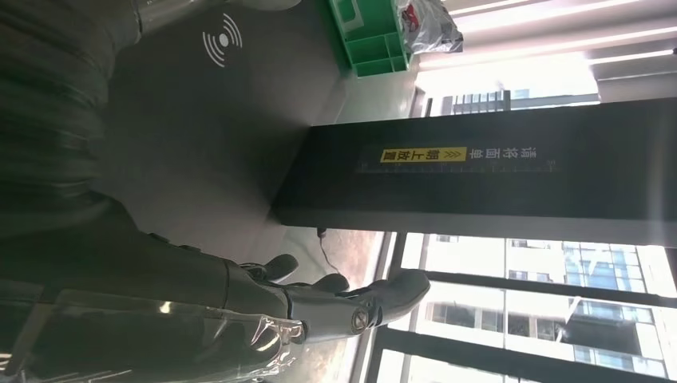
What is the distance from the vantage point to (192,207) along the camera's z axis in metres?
0.294

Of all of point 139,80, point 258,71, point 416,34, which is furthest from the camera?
point 416,34

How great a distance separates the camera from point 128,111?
240 mm

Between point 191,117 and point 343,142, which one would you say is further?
point 343,142

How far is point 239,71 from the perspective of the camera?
1.134 feet

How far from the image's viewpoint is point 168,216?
0.273 m

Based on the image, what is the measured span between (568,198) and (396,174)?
0.497 ft

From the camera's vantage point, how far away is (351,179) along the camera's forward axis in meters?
0.372

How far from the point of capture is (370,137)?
0.406 m

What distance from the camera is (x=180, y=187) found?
282 mm

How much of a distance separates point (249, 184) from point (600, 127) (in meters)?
0.344

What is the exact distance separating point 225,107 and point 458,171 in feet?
0.764

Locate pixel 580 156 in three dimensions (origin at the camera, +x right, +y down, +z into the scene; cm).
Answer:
(21.7, -3.5, 30.3)

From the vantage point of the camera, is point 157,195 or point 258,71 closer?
point 157,195

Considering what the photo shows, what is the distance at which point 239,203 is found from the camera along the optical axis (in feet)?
1.132

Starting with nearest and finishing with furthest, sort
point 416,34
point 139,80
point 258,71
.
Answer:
point 139,80
point 258,71
point 416,34

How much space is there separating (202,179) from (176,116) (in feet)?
0.187

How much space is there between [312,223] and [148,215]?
0.164 metres

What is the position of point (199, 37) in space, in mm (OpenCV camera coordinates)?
(-120, -139, 299)

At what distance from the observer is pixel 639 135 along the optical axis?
29.9 centimetres

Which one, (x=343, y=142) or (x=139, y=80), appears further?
(x=343, y=142)

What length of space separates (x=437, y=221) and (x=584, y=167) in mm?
134

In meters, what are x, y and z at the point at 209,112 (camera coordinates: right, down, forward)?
(-0.115, -0.076, 0.310)
